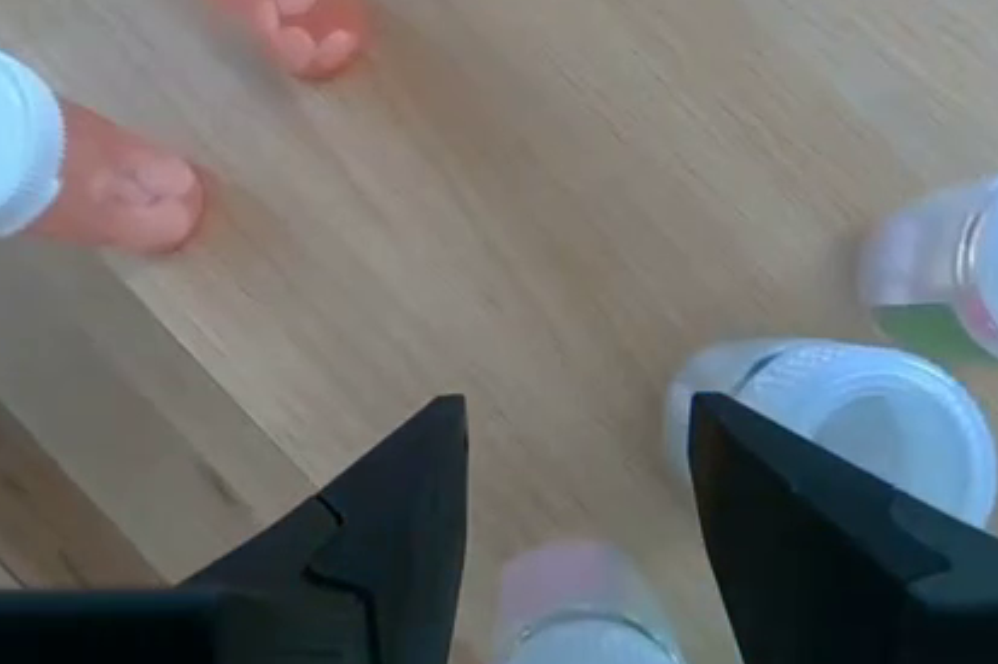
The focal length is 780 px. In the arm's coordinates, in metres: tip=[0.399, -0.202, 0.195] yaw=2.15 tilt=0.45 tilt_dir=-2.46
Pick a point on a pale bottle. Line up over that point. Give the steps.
Pale bottle: pixel (573, 641)
Where the gripper would land: (582, 405)
Gap right in the image ≈ -0.003 m
Gap up in the image ≈ -0.029 m
Image right, in the arm's axes = (cos(yaw), sin(yaw)) = (cos(2.15), sin(2.15)) = (-0.547, 0.837)
Image up, in the arm's axes = (-sin(yaw), cos(yaw)) = (-0.837, -0.547)
Move = gap right × image right + gap up × image up = -0.003 × (-0.547, 0.837) + (-0.029) × (-0.837, -0.547) = (0.026, 0.013) m
Goal = tip + move = (0.399, -0.202) + (0.026, 0.013) = (0.425, -0.189) m
Distance to move = √(0.026² + 0.013²) = 0.029 m
Lined up before moving (within 0.02 m)? 0.029 ≥ 0.02, so no
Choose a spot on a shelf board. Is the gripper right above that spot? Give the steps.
Shelf board: pixel (527, 170)
Where the gripper would land: (582, 405)
Gap right in the image ≈ -0.011 m
Gap up in the image ≈ 0.049 m
Image right, in the arm's axes = (cos(yaw), sin(yaw)) = (cos(2.15), sin(2.15)) = (-0.547, 0.837)
Image up, in the arm's axes = (-sin(yaw), cos(yaw)) = (-0.837, -0.547)
Move = gap right × image right + gap up × image up = -0.011 × (-0.547, 0.837) + 0.049 × (-0.837, -0.547) = (-0.035, -0.036) m
Goal = tip + move = (0.399, -0.202) + (-0.035, -0.036) = (0.364, -0.238) m
Distance to move = √((-0.035)² + (-0.036)²) = 0.050 m
Lined up (within 0.02 m)? 0.050 ≥ 0.02, so no
